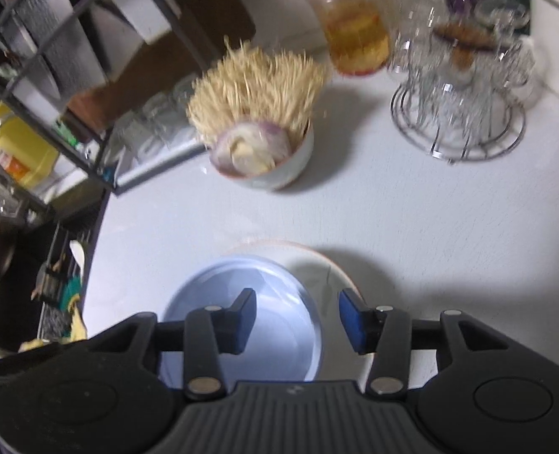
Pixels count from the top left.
Judging by depth only, is the point at (474, 273) nearer to the viewer than the point at (49, 294)?
Answer: yes
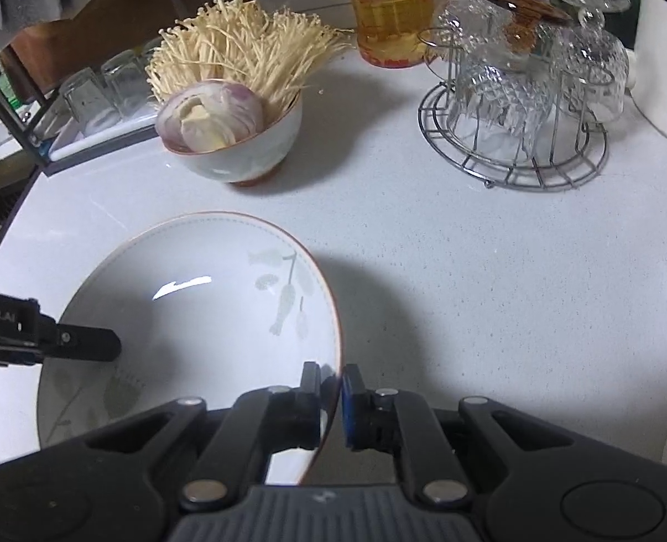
Judging by depth only, is the point at (370, 37) nearer to the viewer than the point at (42, 403)?
Answer: no
